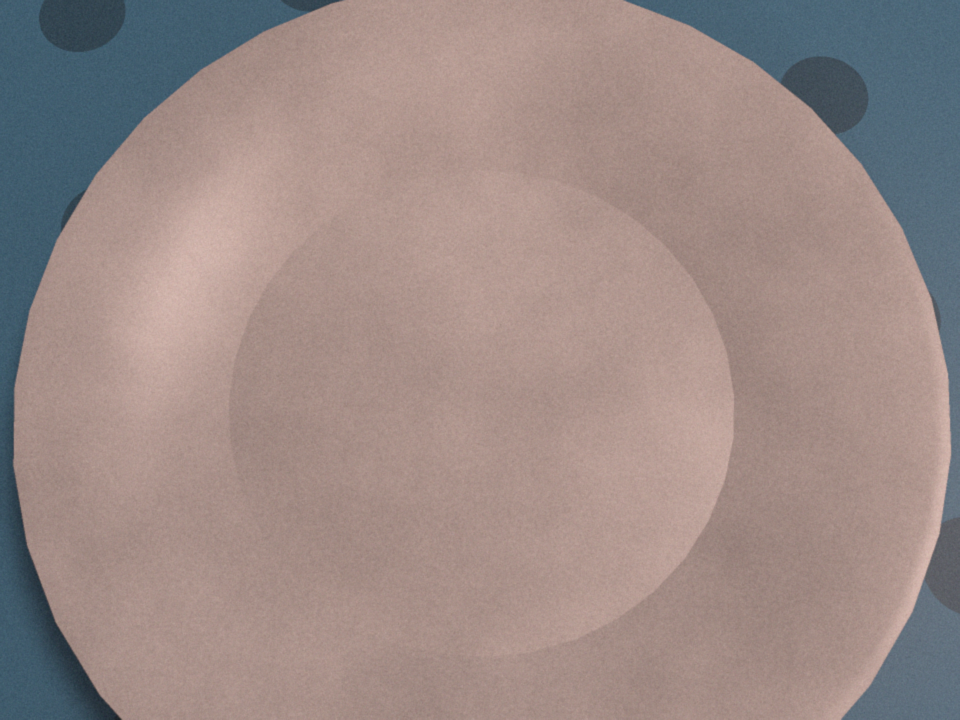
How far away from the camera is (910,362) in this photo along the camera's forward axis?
252 millimetres

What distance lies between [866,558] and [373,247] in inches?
4.63

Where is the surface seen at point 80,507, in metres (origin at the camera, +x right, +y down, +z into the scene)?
(-0.076, 0.028, 0.246)

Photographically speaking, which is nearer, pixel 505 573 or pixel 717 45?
pixel 505 573

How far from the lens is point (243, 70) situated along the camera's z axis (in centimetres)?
27.3

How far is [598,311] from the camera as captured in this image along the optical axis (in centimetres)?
26.9

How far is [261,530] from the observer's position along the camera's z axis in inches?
10.03

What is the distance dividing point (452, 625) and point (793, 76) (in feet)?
0.473

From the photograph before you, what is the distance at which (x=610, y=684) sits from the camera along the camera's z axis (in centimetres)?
24.1

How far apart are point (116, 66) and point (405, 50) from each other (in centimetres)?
6.8

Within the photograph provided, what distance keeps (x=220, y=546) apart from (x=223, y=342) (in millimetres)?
43

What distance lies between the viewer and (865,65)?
291mm

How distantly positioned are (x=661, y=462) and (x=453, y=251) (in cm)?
6.2

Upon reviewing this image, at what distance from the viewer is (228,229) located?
269mm

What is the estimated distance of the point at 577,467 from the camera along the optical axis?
258 mm

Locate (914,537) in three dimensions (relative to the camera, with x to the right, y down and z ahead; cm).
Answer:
(8.1, 3.3, 24.1)

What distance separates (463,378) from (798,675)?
8.7cm

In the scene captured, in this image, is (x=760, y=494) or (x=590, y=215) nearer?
(x=760, y=494)

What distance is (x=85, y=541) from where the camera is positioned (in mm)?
244

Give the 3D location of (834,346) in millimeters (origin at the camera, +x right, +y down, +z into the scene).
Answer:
(71, -3, 258)

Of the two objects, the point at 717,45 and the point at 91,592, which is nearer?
the point at 91,592
